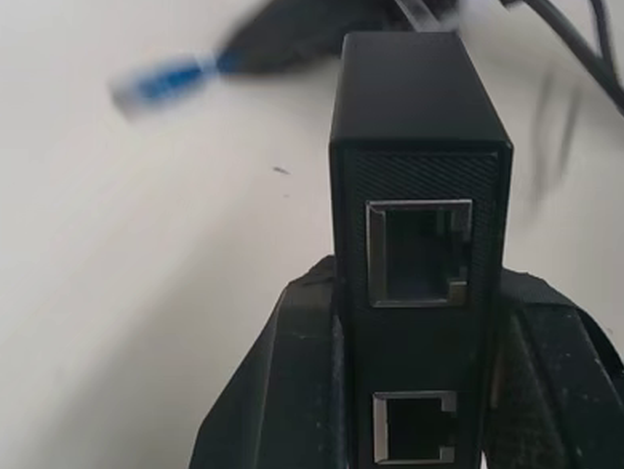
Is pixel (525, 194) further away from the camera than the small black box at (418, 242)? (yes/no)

yes

